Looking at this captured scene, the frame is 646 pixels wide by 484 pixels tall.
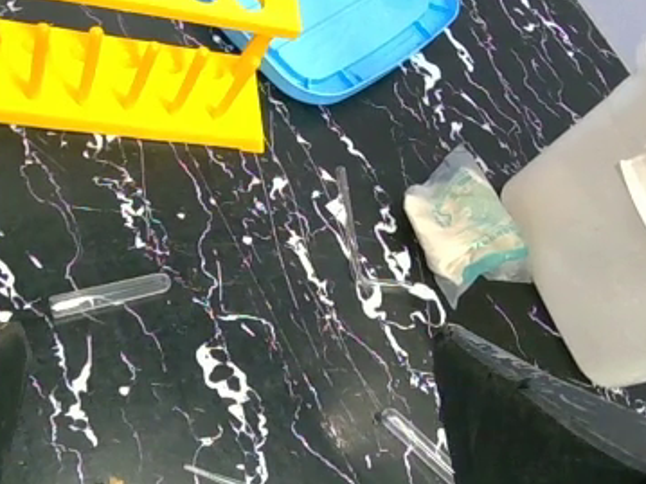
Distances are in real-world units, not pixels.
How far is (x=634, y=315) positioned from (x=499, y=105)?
237 mm

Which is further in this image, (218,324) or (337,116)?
(337,116)

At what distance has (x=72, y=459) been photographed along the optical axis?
0.375 metres

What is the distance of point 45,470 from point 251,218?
21.4cm

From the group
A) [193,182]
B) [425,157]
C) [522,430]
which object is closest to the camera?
[522,430]

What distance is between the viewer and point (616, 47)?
2.587 ft

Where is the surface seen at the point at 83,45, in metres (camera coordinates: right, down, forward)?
(-0.166, -0.137, 0.472)

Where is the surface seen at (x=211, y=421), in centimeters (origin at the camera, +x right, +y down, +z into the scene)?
(-6.8, 10.9, 41.9)

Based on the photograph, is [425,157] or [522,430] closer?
[522,430]

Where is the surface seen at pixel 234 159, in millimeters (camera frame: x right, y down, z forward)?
(-65, -60, 508)

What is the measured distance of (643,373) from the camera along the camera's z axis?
533 millimetres

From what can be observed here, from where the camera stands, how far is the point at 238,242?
0.480 m

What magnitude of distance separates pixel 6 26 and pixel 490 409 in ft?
1.454

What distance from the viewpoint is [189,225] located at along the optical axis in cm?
46.8

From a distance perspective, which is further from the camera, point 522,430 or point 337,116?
point 337,116

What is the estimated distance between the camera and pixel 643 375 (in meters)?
0.535

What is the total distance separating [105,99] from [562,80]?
18.19 inches

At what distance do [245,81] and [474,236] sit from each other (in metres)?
0.201

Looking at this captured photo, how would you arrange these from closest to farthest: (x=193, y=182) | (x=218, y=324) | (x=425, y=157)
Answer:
(x=218, y=324), (x=193, y=182), (x=425, y=157)

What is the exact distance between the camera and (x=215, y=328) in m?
0.446

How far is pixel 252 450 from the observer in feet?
1.391

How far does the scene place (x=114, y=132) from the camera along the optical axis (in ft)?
1.531

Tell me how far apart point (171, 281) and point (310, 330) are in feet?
0.328
